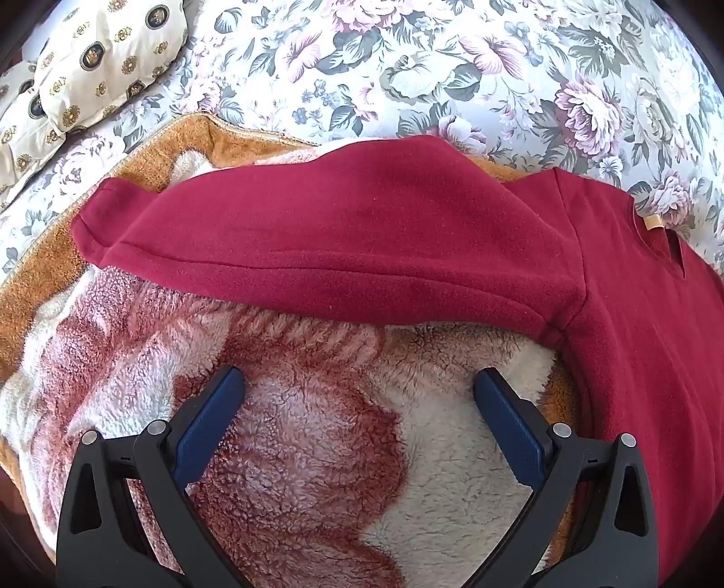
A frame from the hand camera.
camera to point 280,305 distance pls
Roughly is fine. Approximately 120mm.
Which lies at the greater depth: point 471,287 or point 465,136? Point 465,136 is the farther one.
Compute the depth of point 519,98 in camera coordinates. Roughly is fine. I'd estimate 179mm.
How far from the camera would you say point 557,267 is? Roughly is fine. Roughly 114mm.
